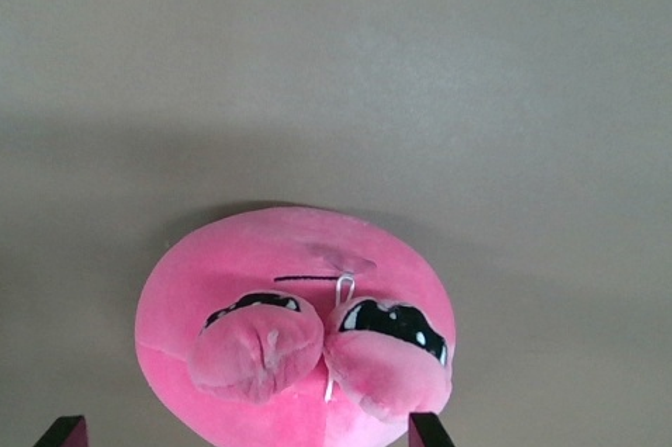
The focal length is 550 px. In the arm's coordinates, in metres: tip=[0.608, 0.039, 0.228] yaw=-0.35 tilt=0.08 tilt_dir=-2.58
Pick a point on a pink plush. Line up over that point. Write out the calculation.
Pink plush: at (301, 345)
Spot straight below the gripper: (258, 371)
Gap right in the picture ≈ 0.017 m
Gap up in the picture ≈ 0.007 m
Picture right, in the arm's axes = (cos(yaw), sin(yaw)) = (cos(-0.35), sin(-0.35)) = (0.939, -0.343)
Picture up, in the arm's axes = (-sin(yaw), cos(yaw)) = (0.343, 0.939)
Move = gap right × picture right + gap up × picture up = 0.017 × (0.939, -0.343) + 0.007 × (0.343, 0.939) = (0.018, 0.001) m
New position = tip + move = (0.608, 0.039) + (0.018, 0.001) = (0.626, 0.040) m
Length of the move = √(0.018² + 0.001²) = 0.018 m
Lined up to begin with (within 0.02 m)? 0.018 < 0.02, so yes
